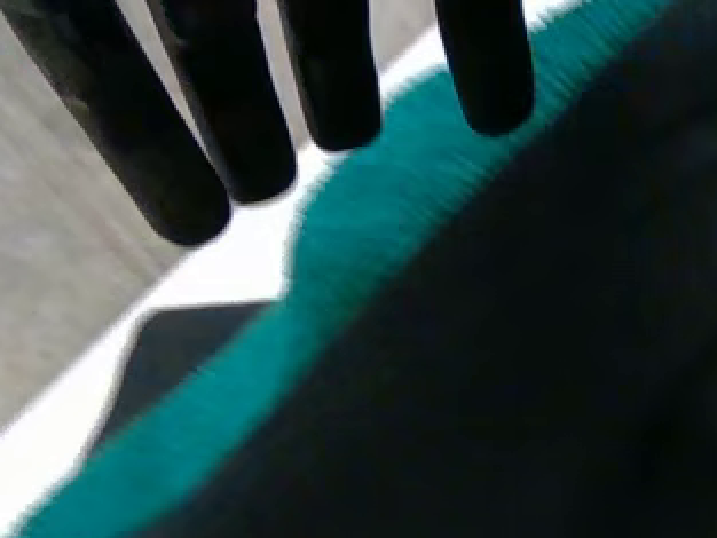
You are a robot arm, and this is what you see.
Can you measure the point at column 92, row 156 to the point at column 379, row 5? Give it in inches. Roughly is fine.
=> Around 10 in.
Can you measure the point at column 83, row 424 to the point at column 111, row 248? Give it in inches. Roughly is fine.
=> Around 6 in.
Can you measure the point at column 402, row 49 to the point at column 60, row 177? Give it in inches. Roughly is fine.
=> Around 11 in.
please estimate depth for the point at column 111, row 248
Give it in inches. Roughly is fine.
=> About 24 in.
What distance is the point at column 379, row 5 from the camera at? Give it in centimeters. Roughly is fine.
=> Roughly 73 cm.
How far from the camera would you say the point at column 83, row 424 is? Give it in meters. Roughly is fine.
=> I'd estimate 0.50 m.
